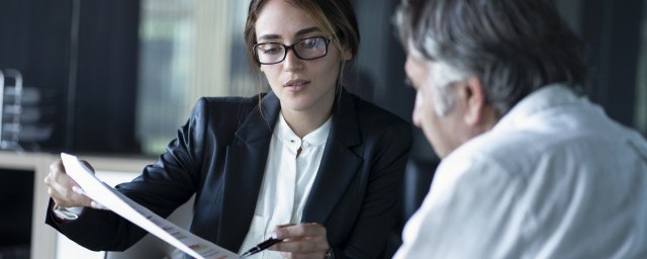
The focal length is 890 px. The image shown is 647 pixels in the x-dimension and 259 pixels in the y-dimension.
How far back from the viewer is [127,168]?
2812 mm

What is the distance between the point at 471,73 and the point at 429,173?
161 centimetres

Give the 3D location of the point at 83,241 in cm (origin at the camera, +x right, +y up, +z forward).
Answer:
(-45, -21, 168)

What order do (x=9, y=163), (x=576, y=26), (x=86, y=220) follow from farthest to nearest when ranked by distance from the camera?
1. (x=576, y=26)
2. (x=9, y=163)
3. (x=86, y=220)

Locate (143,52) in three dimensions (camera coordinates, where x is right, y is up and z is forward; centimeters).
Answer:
(-89, 38, 440)

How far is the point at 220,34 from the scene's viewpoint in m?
4.36

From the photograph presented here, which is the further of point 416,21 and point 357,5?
point 357,5

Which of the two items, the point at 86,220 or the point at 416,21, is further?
the point at 86,220

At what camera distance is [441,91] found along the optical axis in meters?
1.05

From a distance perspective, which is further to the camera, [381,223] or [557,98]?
[381,223]

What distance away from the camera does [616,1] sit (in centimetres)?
410

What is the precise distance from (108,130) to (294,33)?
2.89 m

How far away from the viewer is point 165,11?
4.41 m

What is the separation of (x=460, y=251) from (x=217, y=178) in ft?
3.01

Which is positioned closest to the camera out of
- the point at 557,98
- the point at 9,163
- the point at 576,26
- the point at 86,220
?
the point at 557,98

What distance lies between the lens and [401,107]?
423 centimetres

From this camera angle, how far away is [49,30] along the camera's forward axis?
4.38 meters

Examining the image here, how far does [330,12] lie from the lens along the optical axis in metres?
1.78

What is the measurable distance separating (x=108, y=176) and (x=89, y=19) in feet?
5.96

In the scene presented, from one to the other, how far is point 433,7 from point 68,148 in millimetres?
3606

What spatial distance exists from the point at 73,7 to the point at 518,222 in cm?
379

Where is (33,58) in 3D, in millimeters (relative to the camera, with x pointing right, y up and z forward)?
(-1433, 353, 4391)

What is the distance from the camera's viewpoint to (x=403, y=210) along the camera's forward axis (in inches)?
108
